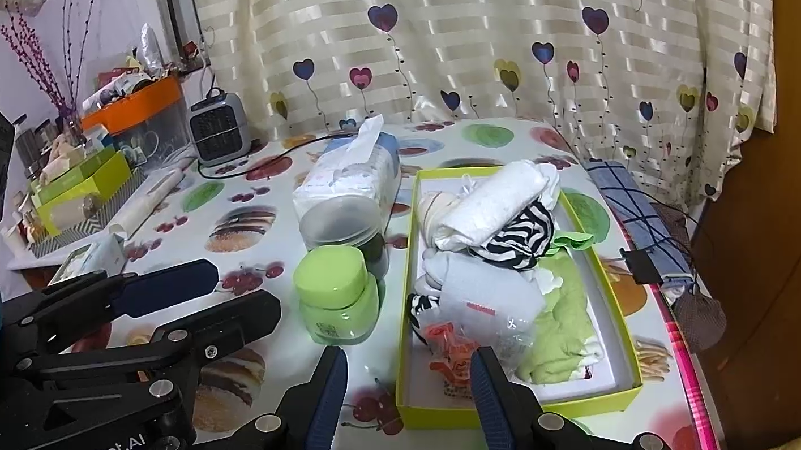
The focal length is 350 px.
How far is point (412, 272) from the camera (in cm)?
27.5
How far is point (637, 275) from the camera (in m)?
0.272
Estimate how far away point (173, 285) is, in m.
0.145
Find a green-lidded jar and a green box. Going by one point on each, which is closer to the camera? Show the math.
Green-lidded jar: at (333, 283), depth ≈ 22.4 cm
Green box: at (415, 416), depth ≈ 18.8 cm
Compare the depths: 18.8 < 22.4
Closer: green box
